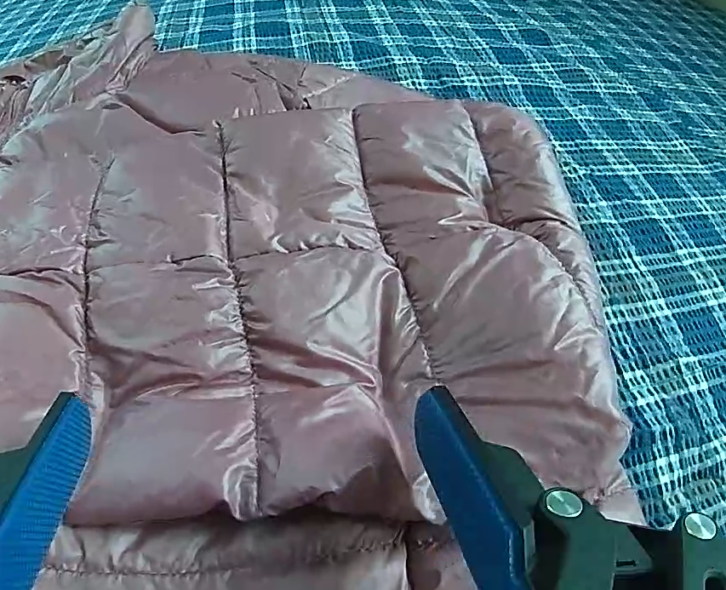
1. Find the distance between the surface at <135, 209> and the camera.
Approximately 17.3 cm
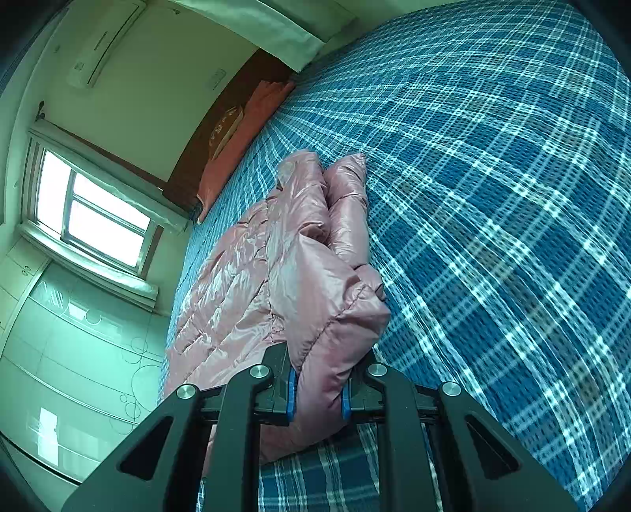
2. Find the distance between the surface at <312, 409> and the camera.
Approximately 8.0 cm
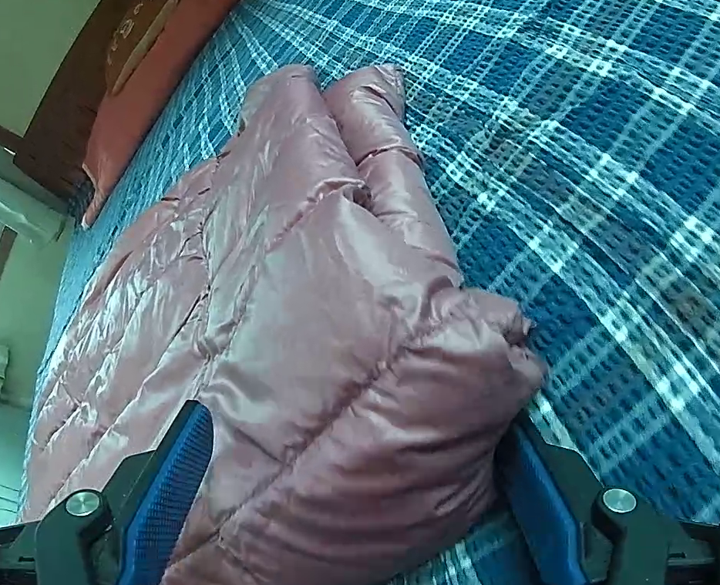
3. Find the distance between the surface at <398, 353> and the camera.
Approximately 9.6 cm
